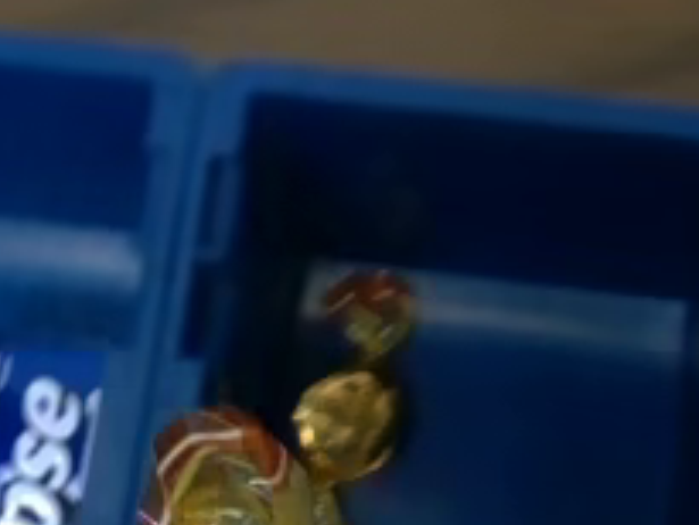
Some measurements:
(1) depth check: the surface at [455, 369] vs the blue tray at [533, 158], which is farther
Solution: surface at [455, 369]
